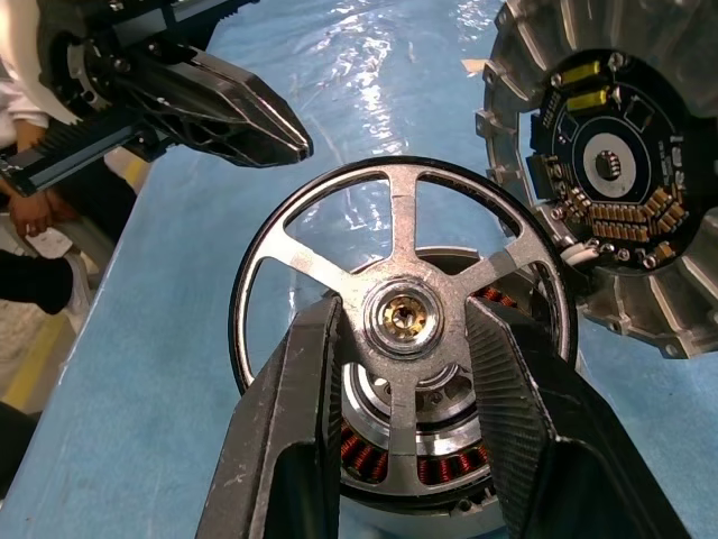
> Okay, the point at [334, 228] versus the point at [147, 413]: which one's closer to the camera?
The point at [147, 413].
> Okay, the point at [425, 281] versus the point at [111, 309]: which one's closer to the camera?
The point at [425, 281].
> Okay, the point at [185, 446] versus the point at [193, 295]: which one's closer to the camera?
The point at [185, 446].
